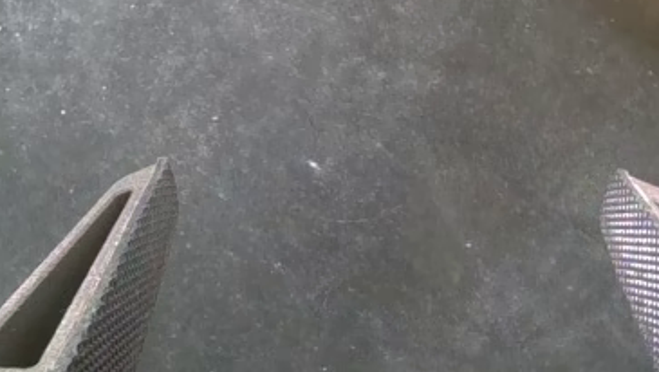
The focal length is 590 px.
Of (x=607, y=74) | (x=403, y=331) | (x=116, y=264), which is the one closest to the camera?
(x=116, y=264)

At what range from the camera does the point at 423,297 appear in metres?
0.207

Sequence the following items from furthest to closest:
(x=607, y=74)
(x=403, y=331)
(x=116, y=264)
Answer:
(x=607, y=74), (x=403, y=331), (x=116, y=264)

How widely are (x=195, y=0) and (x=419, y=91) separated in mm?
97

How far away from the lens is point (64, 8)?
0.791 ft

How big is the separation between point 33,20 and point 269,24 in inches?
3.76

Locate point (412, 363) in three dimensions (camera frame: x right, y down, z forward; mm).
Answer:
(29, 62, 201)

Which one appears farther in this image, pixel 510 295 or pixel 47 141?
pixel 47 141

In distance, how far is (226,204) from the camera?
0.218m

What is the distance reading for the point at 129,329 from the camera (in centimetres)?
10.5

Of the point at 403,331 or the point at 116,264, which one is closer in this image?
the point at 116,264

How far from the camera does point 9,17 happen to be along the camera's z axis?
24.1 cm

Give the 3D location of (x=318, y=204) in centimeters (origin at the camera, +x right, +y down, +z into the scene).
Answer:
(-0.4, 0.7, 21.7)

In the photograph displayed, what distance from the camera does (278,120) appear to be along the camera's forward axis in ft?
0.739

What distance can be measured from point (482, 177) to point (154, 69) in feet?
0.436

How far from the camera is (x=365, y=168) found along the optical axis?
219 mm

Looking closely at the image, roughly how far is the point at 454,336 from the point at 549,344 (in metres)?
0.034

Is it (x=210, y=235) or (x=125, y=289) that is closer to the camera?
(x=125, y=289)

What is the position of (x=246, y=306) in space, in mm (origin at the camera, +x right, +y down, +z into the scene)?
(-30, 43, 209)

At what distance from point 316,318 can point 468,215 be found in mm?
66

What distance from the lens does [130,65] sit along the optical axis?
0.766ft

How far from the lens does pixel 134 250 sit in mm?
110

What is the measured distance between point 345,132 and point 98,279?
0.453ft
